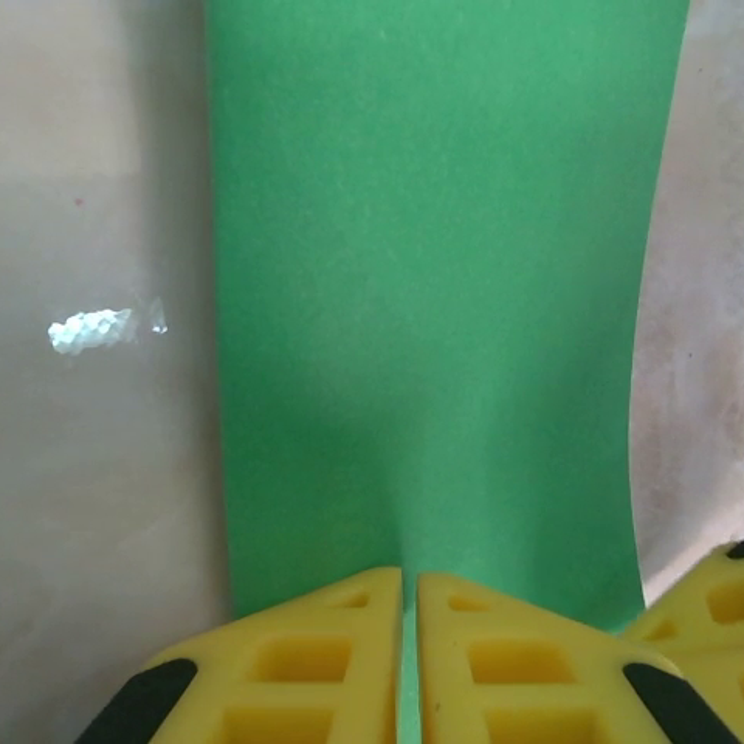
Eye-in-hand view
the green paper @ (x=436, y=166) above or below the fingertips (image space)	above
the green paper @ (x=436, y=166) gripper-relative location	right by 0.4 centimetres / up by 6.0 centimetres / forward by 2.7 centimetres
